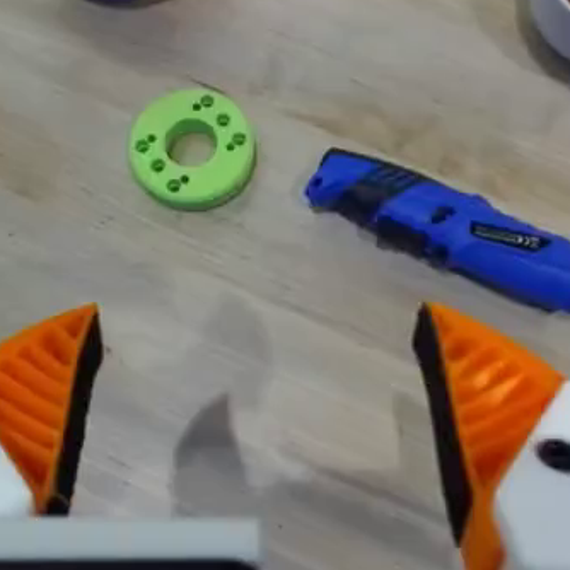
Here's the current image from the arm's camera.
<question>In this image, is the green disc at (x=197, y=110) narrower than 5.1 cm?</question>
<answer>no</answer>
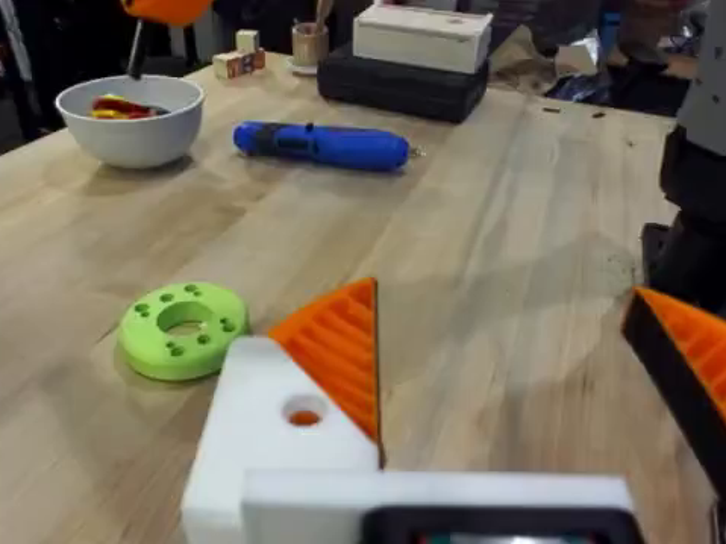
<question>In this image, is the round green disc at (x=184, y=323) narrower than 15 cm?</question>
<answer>yes</answer>
